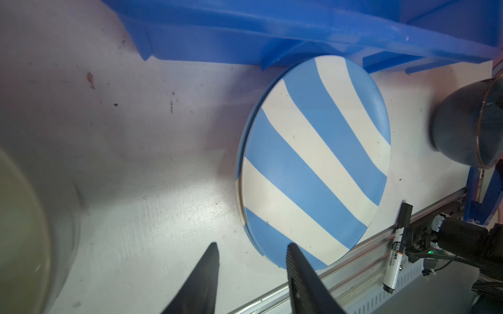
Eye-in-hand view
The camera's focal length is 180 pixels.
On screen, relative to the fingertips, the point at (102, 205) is higher.
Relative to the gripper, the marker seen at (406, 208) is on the right.
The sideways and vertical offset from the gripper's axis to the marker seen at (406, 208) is 28 cm right and 13 cm down.
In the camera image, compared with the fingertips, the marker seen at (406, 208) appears higher.
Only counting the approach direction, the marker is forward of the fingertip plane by 17 cm.
